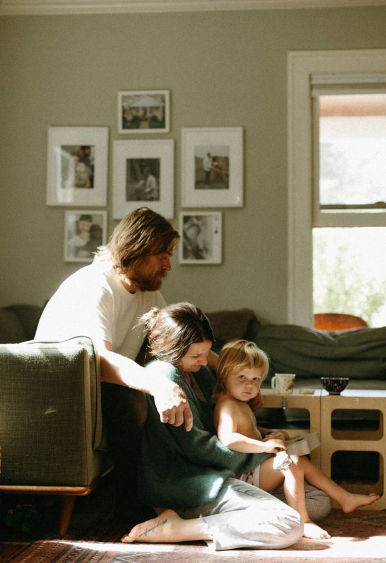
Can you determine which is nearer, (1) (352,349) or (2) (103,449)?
(2) (103,449)

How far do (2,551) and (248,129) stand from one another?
2940mm

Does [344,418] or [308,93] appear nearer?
[344,418]

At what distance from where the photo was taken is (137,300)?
273 cm

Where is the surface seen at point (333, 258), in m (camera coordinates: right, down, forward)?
(0.85, -0.14, 4.38)

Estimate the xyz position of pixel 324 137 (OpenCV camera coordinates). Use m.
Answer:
(0.80, -0.88, 4.43)

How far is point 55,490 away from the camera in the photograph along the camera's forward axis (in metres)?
2.28

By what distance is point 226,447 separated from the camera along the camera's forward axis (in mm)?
2373

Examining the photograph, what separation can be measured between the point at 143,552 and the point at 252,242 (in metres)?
2.45

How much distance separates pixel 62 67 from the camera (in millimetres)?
4471

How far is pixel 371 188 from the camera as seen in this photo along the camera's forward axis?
4390mm

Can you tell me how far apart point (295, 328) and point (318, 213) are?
809 millimetres

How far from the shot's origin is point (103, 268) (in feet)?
8.84

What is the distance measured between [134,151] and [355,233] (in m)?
1.42

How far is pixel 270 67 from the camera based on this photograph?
4393mm

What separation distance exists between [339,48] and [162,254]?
2346 mm

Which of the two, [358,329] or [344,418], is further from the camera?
[358,329]

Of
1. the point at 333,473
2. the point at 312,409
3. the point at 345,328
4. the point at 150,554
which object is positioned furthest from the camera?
the point at 345,328

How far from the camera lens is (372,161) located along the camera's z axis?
4394 mm

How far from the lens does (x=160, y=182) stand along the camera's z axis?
4378 millimetres

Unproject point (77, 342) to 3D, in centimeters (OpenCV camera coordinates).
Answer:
(-37, 20, 231)

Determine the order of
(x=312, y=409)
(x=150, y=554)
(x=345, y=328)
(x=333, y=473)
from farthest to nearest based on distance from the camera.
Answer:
(x=345, y=328), (x=333, y=473), (x=312, y=409), (x=150, y=554)

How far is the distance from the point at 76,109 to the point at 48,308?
2131mm
